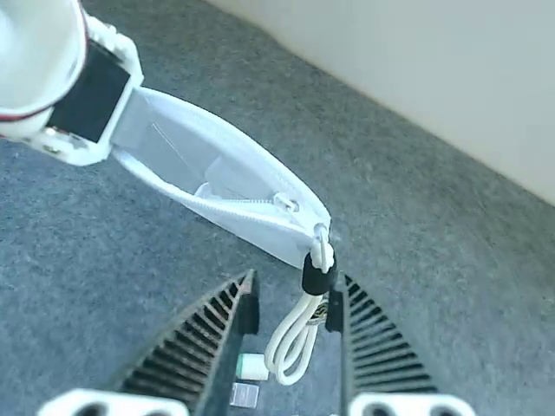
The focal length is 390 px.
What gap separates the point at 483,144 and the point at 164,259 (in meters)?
0.38

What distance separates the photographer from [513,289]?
402mm

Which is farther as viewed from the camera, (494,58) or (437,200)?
(437,200)

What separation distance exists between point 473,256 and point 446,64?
8.19 inches

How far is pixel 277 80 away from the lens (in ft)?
1.64

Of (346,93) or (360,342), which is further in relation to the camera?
(346,93)

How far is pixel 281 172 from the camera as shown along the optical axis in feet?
0.61

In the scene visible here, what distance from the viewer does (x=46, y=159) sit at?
0.41 metres

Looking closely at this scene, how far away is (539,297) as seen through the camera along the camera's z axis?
402 millimetres

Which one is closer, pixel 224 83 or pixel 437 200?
pixel 437 200

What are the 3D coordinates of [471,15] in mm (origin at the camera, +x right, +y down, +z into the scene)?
(176, -184, 373)

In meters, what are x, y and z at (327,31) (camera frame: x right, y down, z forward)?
(0.050, -0.217, 0.481)

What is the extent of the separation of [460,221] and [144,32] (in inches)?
17.87

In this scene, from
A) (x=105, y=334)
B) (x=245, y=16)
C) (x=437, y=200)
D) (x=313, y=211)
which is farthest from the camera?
(x=245, y=16)

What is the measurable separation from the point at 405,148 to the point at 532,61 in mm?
151

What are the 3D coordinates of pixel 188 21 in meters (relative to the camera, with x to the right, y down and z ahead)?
(-0.132, -0.253, 0.530)

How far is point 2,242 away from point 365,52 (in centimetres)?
43.2

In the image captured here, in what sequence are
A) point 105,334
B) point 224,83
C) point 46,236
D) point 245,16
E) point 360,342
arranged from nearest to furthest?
point 360,342 → point 105,334 → point 46,236 → point 224,83 → point 245,16

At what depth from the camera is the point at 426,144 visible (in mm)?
482

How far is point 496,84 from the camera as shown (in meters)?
0.41

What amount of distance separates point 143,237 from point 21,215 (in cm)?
11.8

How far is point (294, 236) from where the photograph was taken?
19.4 cm

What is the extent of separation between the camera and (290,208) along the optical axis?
188 mm
